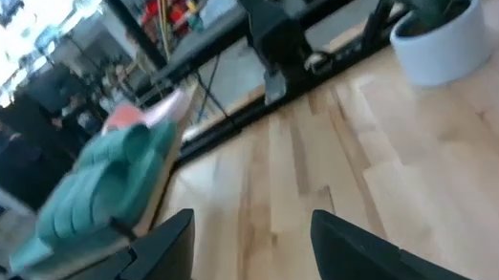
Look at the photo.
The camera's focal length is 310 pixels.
Which way is the white pot seen at (438,36) from the fingertips, left or right, and how far, in centimetres? Answer: About 24.1 cm to the right, I think.
